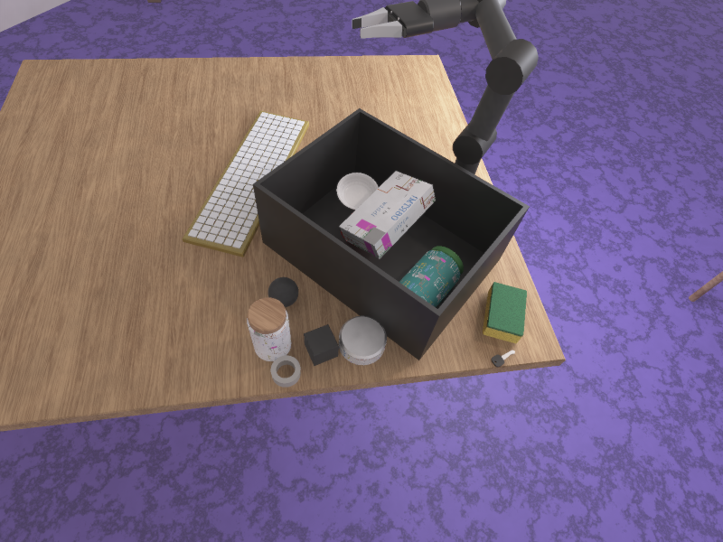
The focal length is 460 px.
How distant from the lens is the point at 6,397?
0.738 metres

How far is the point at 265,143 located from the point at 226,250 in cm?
32.0

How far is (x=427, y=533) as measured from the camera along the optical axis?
4.573 feet

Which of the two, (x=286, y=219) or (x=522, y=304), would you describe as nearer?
(x=286, y=219)

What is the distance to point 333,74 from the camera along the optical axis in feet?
4.251

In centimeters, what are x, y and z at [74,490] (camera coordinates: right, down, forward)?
(-87.2, 66.8, 138.6)

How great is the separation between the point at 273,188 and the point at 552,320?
1417mm

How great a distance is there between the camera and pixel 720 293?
1993 mm

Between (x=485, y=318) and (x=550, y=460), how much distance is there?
956 millimetres

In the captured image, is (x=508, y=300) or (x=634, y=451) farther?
(x=634, y=451)

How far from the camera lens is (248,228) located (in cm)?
94.5

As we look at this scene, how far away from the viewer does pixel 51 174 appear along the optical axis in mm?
1008

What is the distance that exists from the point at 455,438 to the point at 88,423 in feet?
4.014

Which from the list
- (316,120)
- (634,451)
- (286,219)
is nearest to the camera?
(286,219)

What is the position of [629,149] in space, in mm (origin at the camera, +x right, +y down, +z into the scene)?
(1466, -665, 2496)

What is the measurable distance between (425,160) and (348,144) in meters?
0.178

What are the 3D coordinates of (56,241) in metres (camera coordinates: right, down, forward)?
(-0.609, -0.059, 0.912)

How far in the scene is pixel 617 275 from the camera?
200.5 centimetres

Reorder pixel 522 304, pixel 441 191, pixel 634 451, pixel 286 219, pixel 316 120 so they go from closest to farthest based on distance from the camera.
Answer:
1. pixel 286 219
2. pixel 522 304
3. pixel 441 191
4. pixel 316 120
5. pixel 634 451

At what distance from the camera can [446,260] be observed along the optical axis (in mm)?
852

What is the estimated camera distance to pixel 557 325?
183.8 cm

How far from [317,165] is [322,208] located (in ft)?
0.356

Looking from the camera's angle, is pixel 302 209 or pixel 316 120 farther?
pixel 316 120
